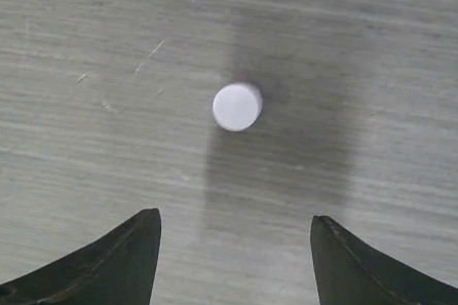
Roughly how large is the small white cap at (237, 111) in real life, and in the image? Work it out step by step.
Actual size ≈ 2.1 cm
Endpoints: (237, 82), (237, 131)
Size in the image = 131 − 82 = 49 px
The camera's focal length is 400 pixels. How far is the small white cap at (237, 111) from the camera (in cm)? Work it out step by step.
Distance from the camera = focal length × actual size ÷ size in the image = 400 × 2.1 ÷ 49 = 17.1 cm
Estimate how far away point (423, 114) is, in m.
0.181
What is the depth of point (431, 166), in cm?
18.7
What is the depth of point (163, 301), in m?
0.224
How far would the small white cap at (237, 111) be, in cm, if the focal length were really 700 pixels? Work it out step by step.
Distance from the camera = focal length × actual size ÷ size in the image = 700 × 2.1 ÷ 49 = 30.0 cm
